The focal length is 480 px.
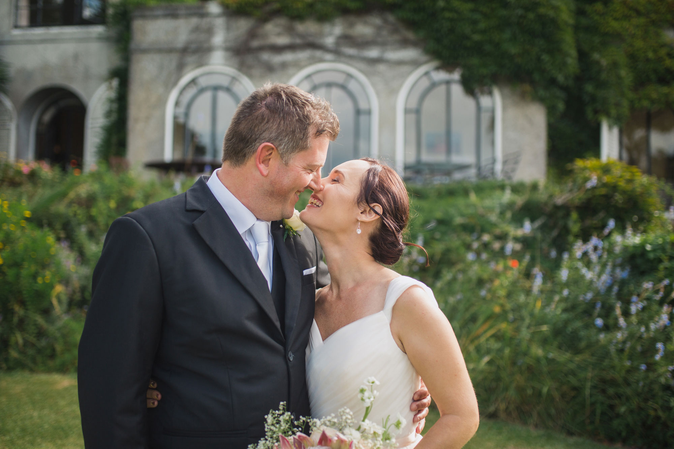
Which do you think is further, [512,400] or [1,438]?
[512,400]

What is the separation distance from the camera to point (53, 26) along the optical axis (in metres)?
15.2

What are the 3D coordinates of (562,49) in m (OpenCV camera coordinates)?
(5.34, -4.16, 11.27)

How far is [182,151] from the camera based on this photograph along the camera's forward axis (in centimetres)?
1302

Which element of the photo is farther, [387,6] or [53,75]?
[53,75]

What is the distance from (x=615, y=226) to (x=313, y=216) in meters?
6.25

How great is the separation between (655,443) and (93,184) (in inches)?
305

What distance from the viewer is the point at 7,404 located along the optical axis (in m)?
4.05

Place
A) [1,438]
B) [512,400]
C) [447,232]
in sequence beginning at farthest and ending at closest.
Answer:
[447,232] > [512,400] > [1,438]

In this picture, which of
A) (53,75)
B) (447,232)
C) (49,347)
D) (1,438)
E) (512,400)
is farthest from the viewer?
(53,75)

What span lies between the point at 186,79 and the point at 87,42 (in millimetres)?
4489

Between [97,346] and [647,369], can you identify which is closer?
[97,346]

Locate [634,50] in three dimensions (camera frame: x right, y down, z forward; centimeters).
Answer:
(752, -440, 1203)

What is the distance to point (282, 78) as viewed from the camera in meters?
12.5

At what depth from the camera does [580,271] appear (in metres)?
5.34

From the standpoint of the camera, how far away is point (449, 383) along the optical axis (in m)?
1.90

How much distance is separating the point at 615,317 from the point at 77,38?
53.2 feet

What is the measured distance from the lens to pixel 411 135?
12320mm

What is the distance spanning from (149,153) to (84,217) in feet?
20.8

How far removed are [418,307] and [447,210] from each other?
599 centimetres

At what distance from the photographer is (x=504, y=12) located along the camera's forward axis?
37.0 ft

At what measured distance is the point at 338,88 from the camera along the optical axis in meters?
12.5

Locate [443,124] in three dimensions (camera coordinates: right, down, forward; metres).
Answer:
(2.76, -2.57, 12.27)
